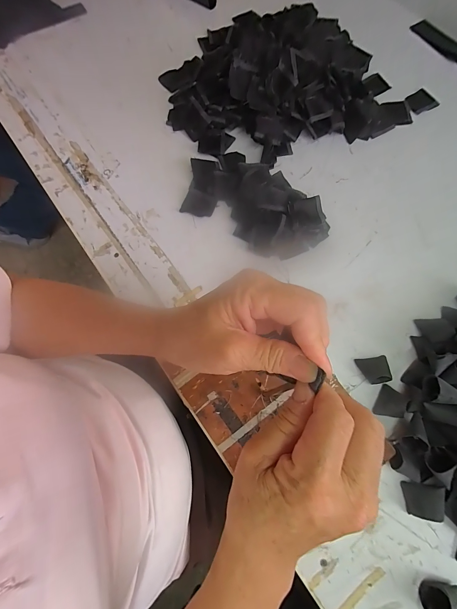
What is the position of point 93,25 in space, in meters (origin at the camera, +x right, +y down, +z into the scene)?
(-0.307, -0.635, 0.631)

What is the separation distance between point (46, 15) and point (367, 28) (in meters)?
0.744

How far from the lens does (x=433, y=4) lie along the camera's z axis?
2.996 ft

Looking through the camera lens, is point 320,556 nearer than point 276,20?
Yes

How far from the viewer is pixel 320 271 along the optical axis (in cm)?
42.6

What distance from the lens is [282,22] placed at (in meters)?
0.594

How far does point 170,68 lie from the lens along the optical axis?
57.7cm

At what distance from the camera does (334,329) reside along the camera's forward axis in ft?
1.312

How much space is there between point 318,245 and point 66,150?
0.487 metres

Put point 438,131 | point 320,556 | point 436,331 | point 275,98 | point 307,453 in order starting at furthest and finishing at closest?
point 438,131
point 275,98
point 436,331
point 320,556
point 307,453

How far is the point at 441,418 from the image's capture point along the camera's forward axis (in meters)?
0.335

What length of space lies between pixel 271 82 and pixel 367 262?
0.333 metres

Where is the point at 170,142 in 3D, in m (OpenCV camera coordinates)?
(-0.108, -0.302, 0.516)

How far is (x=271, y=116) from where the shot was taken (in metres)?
0.480

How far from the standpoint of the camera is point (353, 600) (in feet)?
1.030

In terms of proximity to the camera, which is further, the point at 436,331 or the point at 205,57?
the point at 205,57

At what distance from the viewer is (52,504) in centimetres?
17.9

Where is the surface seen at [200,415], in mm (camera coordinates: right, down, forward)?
(-36, 146, 365)

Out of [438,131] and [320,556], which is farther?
[438,131]

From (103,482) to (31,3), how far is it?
40.82 inches

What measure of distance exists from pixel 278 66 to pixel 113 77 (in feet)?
1.121

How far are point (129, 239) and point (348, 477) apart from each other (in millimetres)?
435

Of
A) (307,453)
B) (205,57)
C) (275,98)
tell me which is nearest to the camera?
(307,453)
